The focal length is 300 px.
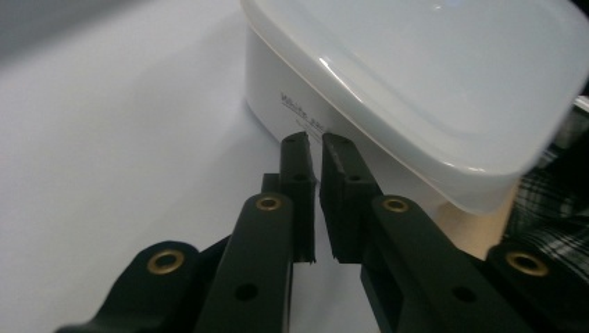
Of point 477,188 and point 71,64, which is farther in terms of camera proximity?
point 71,64

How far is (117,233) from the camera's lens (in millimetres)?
115

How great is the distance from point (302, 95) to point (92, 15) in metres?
0.134

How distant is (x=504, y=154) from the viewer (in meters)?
0.099

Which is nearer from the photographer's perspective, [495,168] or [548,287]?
[548,287]

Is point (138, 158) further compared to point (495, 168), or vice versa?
point (138, 158)

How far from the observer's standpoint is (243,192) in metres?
0.134

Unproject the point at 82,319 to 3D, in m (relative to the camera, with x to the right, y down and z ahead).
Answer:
(-0.071, 0.051, 0.100)

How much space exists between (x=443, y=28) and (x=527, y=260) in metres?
0.099

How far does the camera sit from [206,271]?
64mm

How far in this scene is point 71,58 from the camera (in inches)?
5.71

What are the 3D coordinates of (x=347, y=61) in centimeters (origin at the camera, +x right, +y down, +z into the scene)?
(1.6, -3.2, 9.1)

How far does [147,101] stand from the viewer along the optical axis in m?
0.144

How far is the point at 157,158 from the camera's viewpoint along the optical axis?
0.132m

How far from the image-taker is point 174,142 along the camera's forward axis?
0.450ft

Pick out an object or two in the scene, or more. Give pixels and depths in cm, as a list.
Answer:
- box (417,89): 9.2 cm

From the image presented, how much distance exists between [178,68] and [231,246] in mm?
125

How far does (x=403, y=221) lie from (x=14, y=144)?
0.150 m
